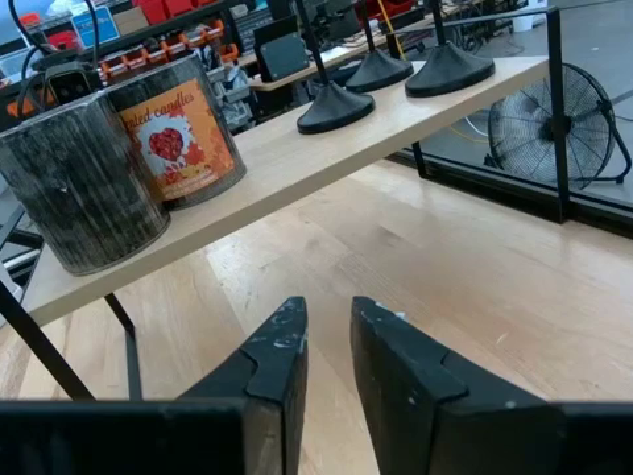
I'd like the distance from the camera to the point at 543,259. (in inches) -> 14.3 in.
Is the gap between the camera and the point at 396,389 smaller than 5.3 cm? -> No.
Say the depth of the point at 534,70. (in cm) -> 32.2 cm.
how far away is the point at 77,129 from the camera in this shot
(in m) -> 0.218 m.
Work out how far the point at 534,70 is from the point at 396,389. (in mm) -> 322 mm.
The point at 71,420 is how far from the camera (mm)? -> 34 mm.
